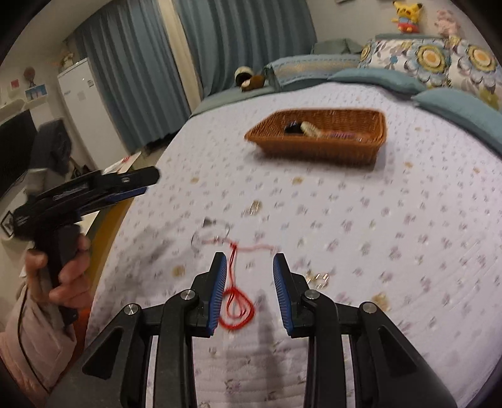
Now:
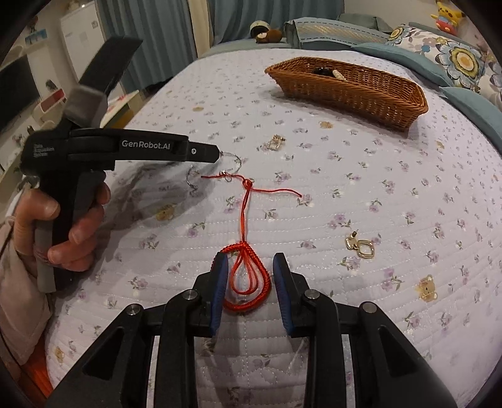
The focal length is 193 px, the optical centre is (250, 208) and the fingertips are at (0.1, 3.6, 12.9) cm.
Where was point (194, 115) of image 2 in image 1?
[192, 188]
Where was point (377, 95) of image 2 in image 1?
[339, 142]
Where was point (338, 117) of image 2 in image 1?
[308, 169]
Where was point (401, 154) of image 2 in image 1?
[364, 190]
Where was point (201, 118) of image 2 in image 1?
[198, 190]
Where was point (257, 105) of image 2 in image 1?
[241, 171]
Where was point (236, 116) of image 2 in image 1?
[225, 185]
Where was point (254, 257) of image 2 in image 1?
[242, 293]
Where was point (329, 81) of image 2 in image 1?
[297, 139]
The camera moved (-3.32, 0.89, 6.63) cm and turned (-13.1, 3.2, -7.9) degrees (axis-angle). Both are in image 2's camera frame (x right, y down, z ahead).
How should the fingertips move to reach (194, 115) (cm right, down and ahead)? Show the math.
Match in image 1: (192, 188)
Lens distortion: too large to triangulate
Depth ≈ 28.5 cm
Right of the camera ≈ -9.2 cm
Down from the camera ≈ -15.4 cm
From the fingertips = (right, down, depth) - fingertips = (-9.2, -15.4, 28.5) - (0.1, 3.6, 12.9) = (-9.3, -19.0, 15.6) cm
If I closed now, would that point be between the fingertips? no
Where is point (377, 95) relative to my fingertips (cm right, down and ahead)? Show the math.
Match in image 1: (339, 142)
Lens distortion: too large to triangulate
Depth ≈ 18.7 cm
Right of the camera ≈ 17.5 cm
Down from the camera ≈ -15.5 cm
From the fingertips = (right, down, depth) - fingertips = (17.5, -15.5, 18.7) - (0.1, 3.6, 12.9) = (17.4, -19.1, 5.8) cm
If I closed now, would that point be between the fingertips? no
